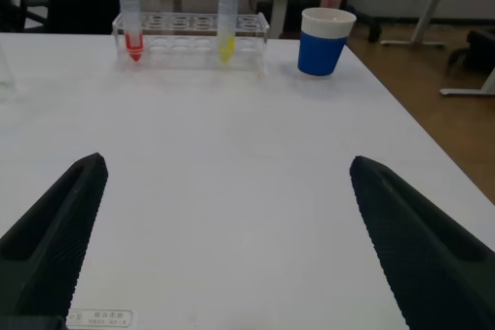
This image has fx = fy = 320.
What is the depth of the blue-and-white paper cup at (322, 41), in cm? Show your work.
Actual size ≈ 6.7 cm
Opposite edges: (300, 40), (345, 43)
Size in pixels = √((345 - 300)² + (43 - 40)²) = 45 px
Depth = focal length · actual size / size in pixels = 320 · 6.7 / 45 = 47.6 cm
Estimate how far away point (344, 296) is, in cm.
23.9
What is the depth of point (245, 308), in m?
0.23
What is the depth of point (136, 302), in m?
0.23
